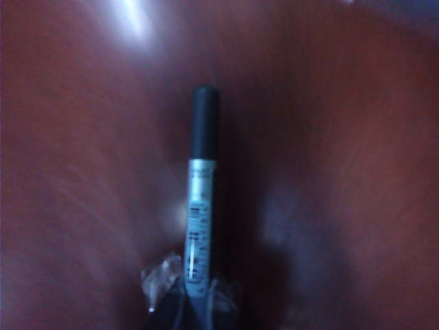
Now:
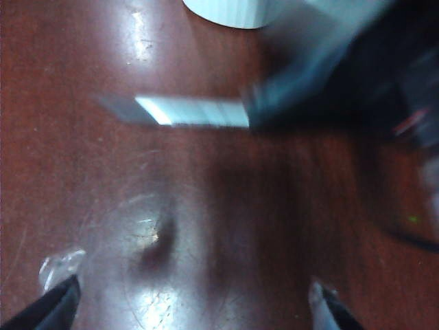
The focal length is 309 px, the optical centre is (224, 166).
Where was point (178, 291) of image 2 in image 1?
out of view
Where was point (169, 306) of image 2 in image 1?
out of view
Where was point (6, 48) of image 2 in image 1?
out of view
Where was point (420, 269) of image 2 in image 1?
out of view
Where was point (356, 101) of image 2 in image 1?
moved
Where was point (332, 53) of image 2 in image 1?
moved
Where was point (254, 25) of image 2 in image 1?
out of view
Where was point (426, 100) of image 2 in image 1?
moved
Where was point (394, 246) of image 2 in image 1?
out of view
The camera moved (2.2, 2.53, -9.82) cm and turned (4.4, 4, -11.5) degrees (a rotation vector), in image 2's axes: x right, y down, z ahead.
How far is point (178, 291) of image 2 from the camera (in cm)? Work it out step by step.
Same point in image 1: out of view, so can't triangulate
Depth ≈ 21.2 cm
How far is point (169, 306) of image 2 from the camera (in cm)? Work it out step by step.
Same point in image 1: out of view, so can't triangulate
Depth ≈ 21.0 cm
